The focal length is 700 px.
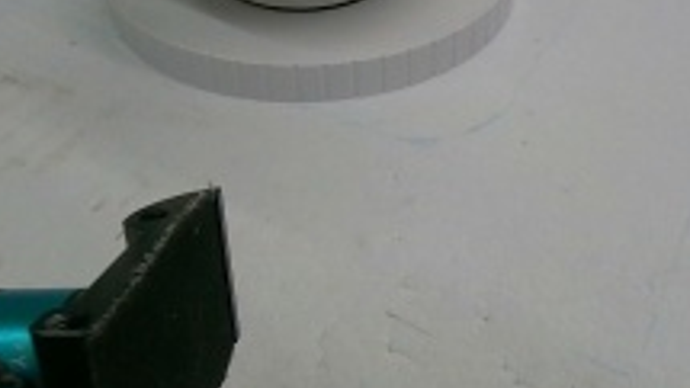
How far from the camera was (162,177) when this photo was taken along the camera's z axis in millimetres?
229

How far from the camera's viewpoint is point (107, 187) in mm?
227

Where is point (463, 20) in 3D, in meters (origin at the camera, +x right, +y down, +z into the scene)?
(0.045, -0.064, 0.264)

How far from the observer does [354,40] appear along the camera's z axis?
0.838 ft

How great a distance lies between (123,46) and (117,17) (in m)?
0.011

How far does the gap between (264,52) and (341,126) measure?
0.125 feet

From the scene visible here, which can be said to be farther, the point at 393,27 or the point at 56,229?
the point at 393,27

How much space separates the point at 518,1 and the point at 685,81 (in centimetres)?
7.9

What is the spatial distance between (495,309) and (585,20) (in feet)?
0.502

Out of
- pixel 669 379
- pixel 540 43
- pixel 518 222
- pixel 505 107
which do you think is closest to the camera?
pixel 669 379

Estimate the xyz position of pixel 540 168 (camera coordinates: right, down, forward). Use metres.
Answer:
(0.064, -0.008, 0.223)

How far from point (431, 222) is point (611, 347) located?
0.210ft

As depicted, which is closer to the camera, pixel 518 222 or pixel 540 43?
pixel 518 222

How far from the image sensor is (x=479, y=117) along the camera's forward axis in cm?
24.2

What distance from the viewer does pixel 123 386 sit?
7.8 cm

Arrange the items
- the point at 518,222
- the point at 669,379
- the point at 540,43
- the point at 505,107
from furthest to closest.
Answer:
the point at 540,43, the point at 505,107, the point at 518,222, the point at 669,379

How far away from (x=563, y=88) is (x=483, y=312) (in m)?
0.107

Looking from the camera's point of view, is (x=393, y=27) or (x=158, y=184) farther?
(x=393, y=27)

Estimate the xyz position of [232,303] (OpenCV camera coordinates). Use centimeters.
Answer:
(-1.9, 1.9, 11.9)

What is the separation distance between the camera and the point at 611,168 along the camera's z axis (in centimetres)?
22.2

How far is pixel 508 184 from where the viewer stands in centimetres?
21.9

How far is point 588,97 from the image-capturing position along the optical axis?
249 mm

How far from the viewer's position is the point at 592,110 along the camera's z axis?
0.796 ft
